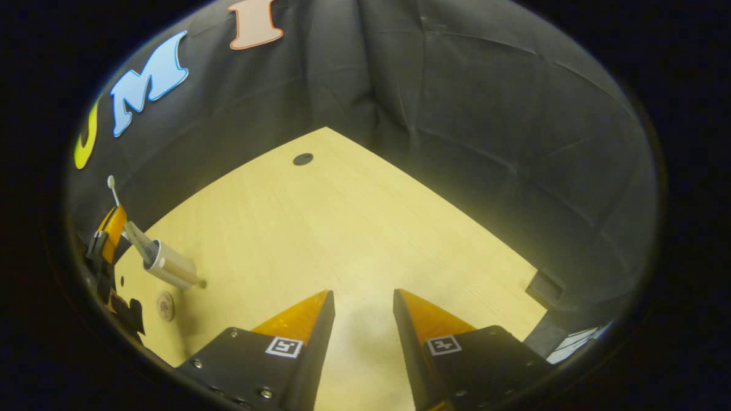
Give me the depth of the spot at (374, 317). 23.3 centimetres
Say the depth of the spot at (332, 142). 55.6 centimetres
Is the spot at (298, 204) out past 30 centimetres from the camera? Write 1 for yes and 0 for no. 1
Please determine whether the spot at (321, 110) is closer to the camera than the spot at (374, 350). Write 1 for yes and 0 for no. 0
What distance is the spot at (211, 246) from the camera at? 31.7 centimetres
How long would a straight line from the spot at (211, 246) to the spot at (332, 142) be? 45.4 centimetres
Please report the distance between the lens and the spot at (199, 256). 29.7 centimetres
